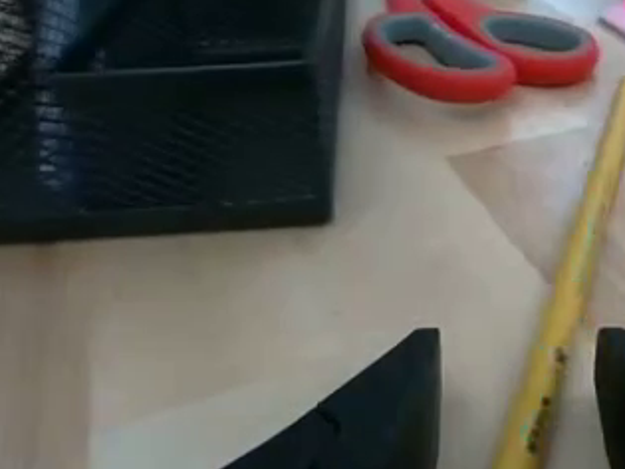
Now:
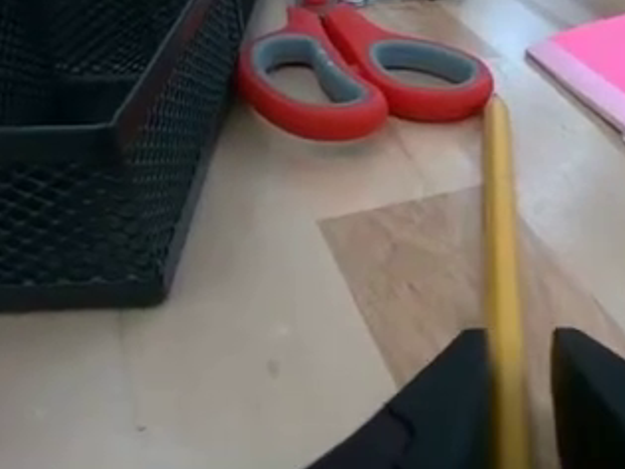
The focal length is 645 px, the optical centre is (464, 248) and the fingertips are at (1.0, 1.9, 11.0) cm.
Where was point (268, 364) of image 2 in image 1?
[435, 265]
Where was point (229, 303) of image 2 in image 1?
[387, 222]
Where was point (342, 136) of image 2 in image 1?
[471, 96]
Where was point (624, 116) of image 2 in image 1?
out of view
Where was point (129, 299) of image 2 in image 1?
[308, 216]
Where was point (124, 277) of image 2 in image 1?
[304, 196]
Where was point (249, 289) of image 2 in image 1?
[401, 211]
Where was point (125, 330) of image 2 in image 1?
[304, 244]
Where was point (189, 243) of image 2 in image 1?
[338, 177]
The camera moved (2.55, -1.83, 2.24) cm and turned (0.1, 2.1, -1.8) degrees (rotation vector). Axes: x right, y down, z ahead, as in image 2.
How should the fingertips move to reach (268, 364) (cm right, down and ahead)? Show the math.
Same point in image 1: (435, 265)
Lens distortion: small
With the camera's turn undone = (435, 265) rotated by (-0.1, -2.1, 1.8) degrees = (411, 265)
Parallax in x = 411 - 268 = 143 px
Pixels from centre = 411 - 464 = -53 px
Depth = (focal length × move right - pixels from centre × move ahead) / parallax = (645 × 2.55 - (-53) × 2.24) / 143 = (1644.75 - (-118.72)) / 143 = 1763.47 / 143 = 12.3 cm
Right of the camera = (x - centre x) × depth / focal length = (268 - 464) × 12.3 / 645 = -3.7 cm
Down from the camera = (y - centre y) × depth / focal length = (364 - 248) × 12.3 / 645 = 2.2 cm
Offset = (right, down, depth) - fingertips = (-3.7, 2.2, 12.3) - (1.0, 1.9, 11.0) = (-4.7, 0.3, 1.3) cm
Would the fingertips close on that exact spot? maybe
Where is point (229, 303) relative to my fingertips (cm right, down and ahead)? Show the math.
Same point in image 1: (387, 222)
Lens distortion: small
With the camera's turn undone = (387, 222) rotated by (-0.1, -2.1, 1.8) degrees = (364, 220)
Parallax in x = 364 - 229 = 135 px
Pixels from centre = 364 - 464 = -100 px
Depth = (focal length × move right - pixels from centre × move ahead) / parallax = (645 × 2.55 - (-100) × 2.24) / 135 = (1644.75 - (-224)) / 135 = 1868.75 / 135 = 13.8 cm
Right of the camera = (x - centre x) × depth / focal length = (229 - 464) × 13.8 / 645 = -5.0 cm
Down from the camera = (y - centre y) × depth / focal length = (303 - 248) × 13.8 / 645 = 1.2 cm
Offset = (right, down, depth) - fingertips = (-5.0, 1.2, 13.8) - (1.0, 1.9, 11.0) = (-6.0, -0.7, 2.8) cm
Would the fingertips close on that exact spot? no
